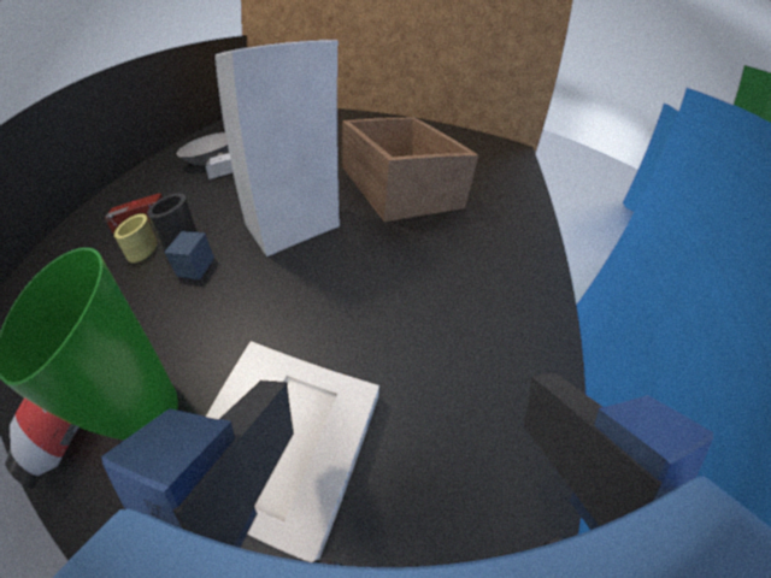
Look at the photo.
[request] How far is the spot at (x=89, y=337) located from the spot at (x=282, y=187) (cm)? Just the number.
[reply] 17.7
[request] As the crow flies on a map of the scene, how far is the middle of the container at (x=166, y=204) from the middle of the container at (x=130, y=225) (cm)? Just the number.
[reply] 5.5
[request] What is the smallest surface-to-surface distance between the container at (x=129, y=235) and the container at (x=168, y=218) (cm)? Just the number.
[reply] 1.4
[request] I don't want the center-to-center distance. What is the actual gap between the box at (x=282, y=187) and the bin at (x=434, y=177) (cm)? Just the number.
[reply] 4.5
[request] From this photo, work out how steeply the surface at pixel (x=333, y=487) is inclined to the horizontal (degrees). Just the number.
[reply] 0
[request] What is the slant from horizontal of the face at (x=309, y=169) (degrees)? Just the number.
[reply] 90
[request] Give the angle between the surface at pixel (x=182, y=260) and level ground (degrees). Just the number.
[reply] 89
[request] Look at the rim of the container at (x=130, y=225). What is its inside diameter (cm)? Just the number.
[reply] 3.3
